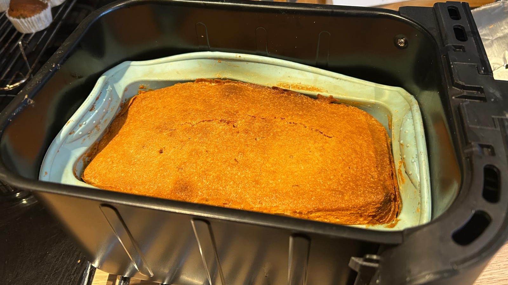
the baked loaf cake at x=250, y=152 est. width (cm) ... 10.4
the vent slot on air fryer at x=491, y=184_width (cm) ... 1.1
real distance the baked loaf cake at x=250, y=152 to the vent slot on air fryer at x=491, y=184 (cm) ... 18.3
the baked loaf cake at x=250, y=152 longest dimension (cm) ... 24.8
